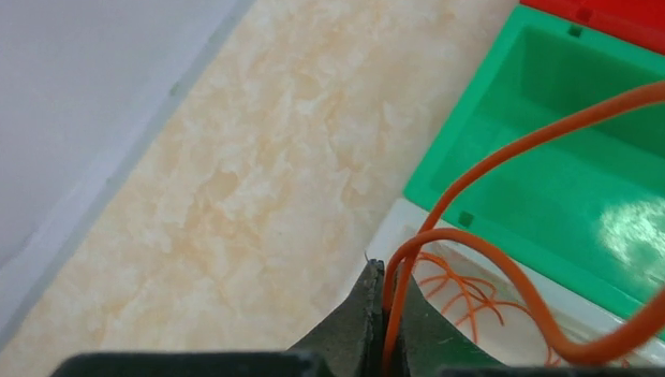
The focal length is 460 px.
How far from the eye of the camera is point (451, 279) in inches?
11.06

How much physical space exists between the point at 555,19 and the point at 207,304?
0.941 feet

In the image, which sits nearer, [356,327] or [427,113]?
[356,327]

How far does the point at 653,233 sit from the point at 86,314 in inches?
15.86

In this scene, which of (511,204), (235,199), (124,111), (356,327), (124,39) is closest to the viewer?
(356,327)

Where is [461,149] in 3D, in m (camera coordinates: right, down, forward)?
(0.067, -0.020, 0.236)

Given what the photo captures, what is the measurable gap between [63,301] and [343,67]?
28.6 cm

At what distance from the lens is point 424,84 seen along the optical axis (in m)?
0.332

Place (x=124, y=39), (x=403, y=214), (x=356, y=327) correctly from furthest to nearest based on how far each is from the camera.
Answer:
1. (x=124, y=39)
2. (x=403, y=214)
3. (x=356, y=327)

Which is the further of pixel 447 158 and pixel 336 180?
pixel 336 180

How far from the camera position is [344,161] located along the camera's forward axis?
1.104 ft

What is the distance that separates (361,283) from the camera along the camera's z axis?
4.99 inches

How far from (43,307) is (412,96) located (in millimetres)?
334

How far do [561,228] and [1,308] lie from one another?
0.435 metres

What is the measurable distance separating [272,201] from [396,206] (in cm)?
13.9

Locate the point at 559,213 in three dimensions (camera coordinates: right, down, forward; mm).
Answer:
(140, 15, 271)

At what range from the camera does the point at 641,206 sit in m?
0.255

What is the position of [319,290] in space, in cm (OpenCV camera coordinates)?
(-0.8, 6.9, 31.4)

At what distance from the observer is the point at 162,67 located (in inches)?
16.42

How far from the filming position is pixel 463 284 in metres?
0.277

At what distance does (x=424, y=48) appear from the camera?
1.119 ft

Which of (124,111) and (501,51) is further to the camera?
(124,111)

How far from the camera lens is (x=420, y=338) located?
8.7 centimetres
